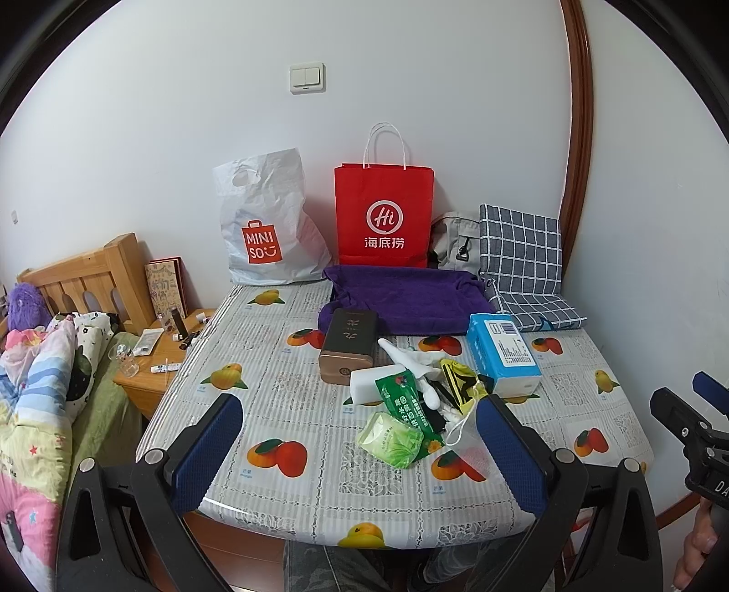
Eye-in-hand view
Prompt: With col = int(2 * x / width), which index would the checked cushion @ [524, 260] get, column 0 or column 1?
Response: column 1

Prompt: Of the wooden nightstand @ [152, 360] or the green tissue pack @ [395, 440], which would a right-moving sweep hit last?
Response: the green tissue pack

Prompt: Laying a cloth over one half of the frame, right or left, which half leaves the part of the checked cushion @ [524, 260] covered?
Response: right

